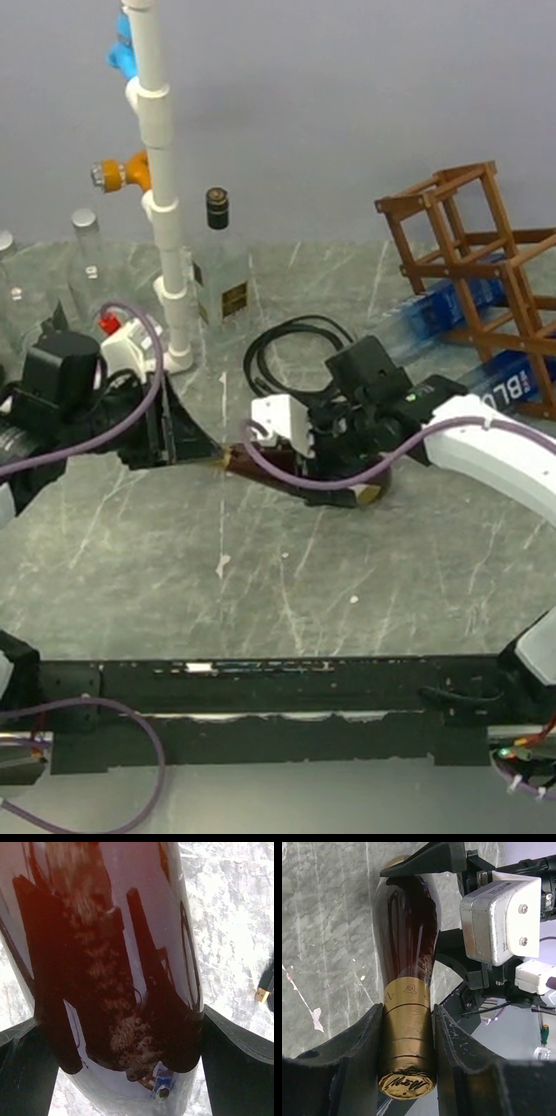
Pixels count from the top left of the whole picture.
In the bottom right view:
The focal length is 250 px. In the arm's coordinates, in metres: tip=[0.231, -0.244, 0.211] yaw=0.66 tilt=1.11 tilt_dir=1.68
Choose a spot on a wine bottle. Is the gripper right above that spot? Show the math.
Wine bottle: pixel (409, 927)
Spot straight below the gripper: (292, 991)
Error right in the picture: about 0.022 m
Error up in the picture: about 0.055 m
Picture right, in the arm's axes = (cos(yaw), sin(yaw)) = (cos(0.66), sin(0.66)) = (0.790, 0.613)
Picture up, in the arm's axes = (-sin(yaw), cos(yaw)) = (-0.613, 0.790)
Move = error right * picture right + error up * picture up = 0.022 * (0.790, 0.613) + 0.055 * (-0.613, 0.790) = (-0.016, 0.057) m
New position = tip + move = (0.231, -0.244) + (-0.016, 0.057) = (0.215, -0.187) m
Length of the move = sqrt((-0.016)^2 + 0.057^2) = 0.059 m
Lined up (within 0.02 m)? 0.059 >= 0.02, so no
